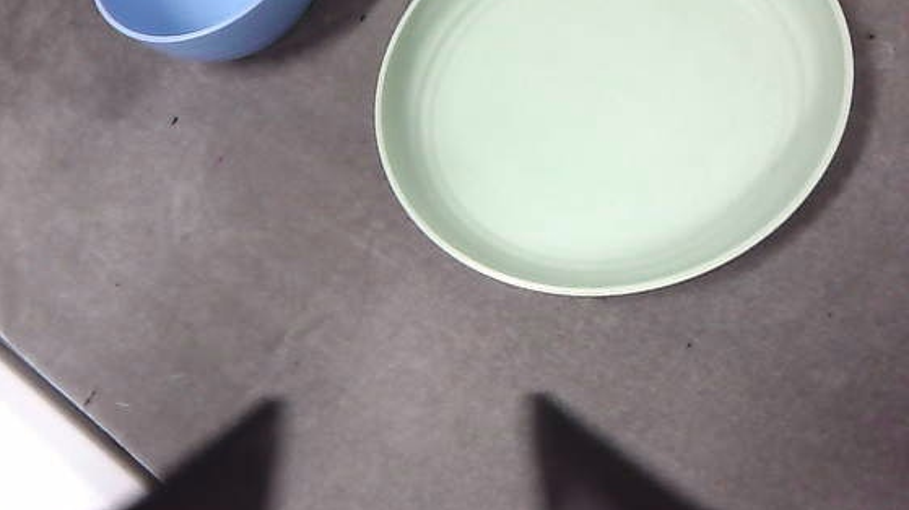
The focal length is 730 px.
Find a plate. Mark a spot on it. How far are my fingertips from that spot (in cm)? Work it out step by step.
Where the fingertips would meet: at (407, 418), depth: about 12.3 cm
Plate: at (615, 88), depth: about 34.2 cm
Forward = object depth - fingertip depth = 34.2 - 12.3 = 21.9 cm
Right of the fingertips: about 9.9 cm
Down from the fingertips: about -10.2 cm
Total distance = sqrt(forward^2 + right^2 + down^2) = sqrt(21.9^2 + 9.9^2 + (-10.2)^2) = 26.1 cm
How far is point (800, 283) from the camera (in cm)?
29.1
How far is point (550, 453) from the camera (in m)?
0.102
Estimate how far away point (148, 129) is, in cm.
42.5
